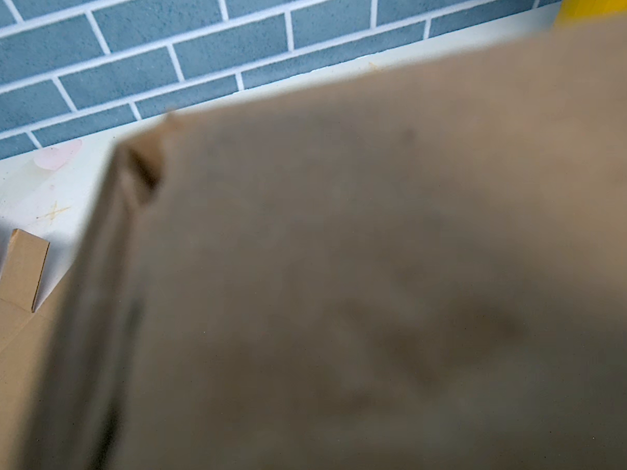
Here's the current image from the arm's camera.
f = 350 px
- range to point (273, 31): 40.6 cm.
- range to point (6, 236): 28.0 cm.
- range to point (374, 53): 45.1 cm.
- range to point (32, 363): 19.4 cm.
